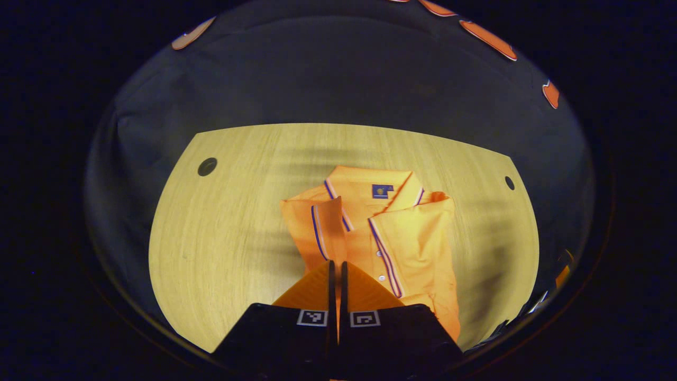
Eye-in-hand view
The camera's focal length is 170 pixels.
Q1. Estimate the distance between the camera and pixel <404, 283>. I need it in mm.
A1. roughly 210 mm

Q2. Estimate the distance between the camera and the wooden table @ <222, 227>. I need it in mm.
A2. roughly 248 mm

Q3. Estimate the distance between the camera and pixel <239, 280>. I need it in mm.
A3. roughly 205 mm

